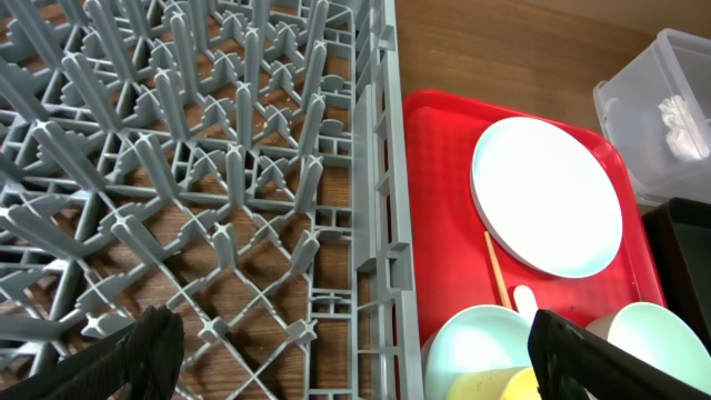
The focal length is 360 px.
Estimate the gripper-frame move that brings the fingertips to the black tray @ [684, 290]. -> Right 336 millimeters, down 170 millimeters, forward 217 millimeters.
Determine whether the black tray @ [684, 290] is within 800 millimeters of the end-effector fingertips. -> Yes.
